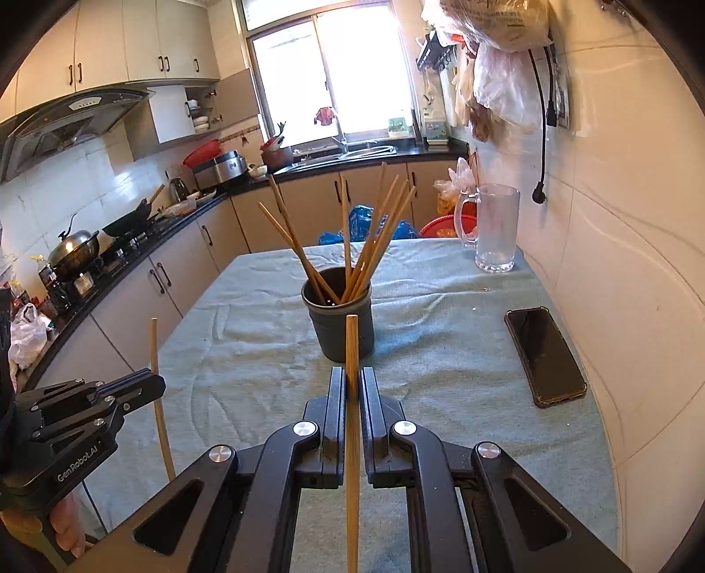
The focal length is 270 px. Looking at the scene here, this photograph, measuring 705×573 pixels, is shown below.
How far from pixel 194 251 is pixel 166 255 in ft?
0.68

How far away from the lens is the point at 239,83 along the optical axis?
4.679 feet

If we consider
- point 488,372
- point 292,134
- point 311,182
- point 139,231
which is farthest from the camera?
point 292,134

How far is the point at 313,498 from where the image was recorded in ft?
0.70

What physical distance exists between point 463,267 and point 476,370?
0.24 metres

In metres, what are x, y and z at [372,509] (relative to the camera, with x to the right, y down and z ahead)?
(0.023, 0.189, 0.197)

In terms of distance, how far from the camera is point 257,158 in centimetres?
180.8

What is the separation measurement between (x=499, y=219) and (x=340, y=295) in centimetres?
29.9

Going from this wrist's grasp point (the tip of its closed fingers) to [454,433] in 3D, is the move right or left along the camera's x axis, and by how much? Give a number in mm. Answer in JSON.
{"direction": "right", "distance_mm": 111}

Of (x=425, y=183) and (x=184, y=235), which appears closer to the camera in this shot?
(x=184, y=235)

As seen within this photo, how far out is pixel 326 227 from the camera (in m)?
1.56

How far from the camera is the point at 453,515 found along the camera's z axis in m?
0.04

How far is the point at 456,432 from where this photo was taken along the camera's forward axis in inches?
9.63

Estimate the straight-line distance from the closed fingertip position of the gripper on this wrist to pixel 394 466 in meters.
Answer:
0.06

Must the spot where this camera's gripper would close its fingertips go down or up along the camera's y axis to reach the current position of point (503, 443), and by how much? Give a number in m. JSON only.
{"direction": "down", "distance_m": 0.107}

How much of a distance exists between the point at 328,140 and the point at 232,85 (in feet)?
3.04

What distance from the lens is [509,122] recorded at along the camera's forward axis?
44.2 cm

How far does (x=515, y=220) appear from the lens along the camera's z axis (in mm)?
386

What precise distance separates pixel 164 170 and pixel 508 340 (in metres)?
2.18

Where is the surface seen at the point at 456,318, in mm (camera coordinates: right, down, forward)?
(160, 21, 375)

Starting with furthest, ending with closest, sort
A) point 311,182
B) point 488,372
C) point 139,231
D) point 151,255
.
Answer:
point 311,182 > point 139,231 > point 151,255 > point 488,372

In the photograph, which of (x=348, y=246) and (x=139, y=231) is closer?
(x=348, y=246)

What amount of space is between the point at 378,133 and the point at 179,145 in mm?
1510

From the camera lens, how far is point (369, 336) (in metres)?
0.34

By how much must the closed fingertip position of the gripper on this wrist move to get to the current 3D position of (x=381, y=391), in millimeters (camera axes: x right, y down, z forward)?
(39, 66, 177)

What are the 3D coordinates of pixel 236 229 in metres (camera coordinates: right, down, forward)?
(-0.719, -0.487, 1.607)

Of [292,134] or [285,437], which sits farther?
[292,134]
